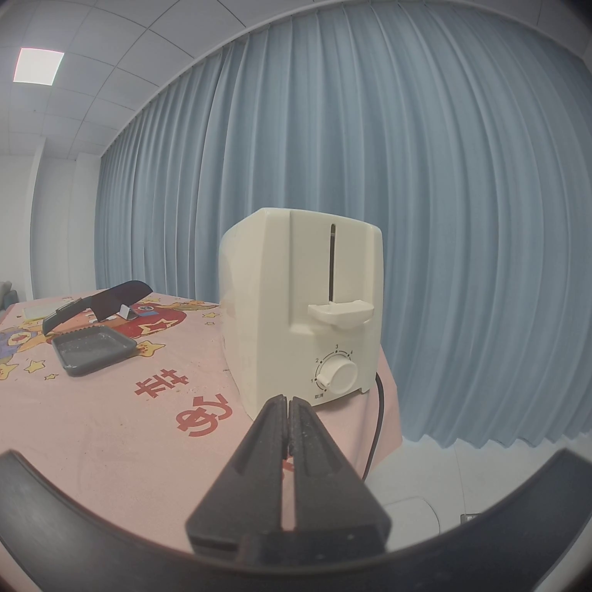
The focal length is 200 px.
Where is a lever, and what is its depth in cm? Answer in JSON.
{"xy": [339, 312], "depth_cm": 12.8}
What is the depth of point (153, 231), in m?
1.505
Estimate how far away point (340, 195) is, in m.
0.844
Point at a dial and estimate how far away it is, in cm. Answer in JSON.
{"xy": [336, 375], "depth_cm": 14.0}
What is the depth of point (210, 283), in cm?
124.6
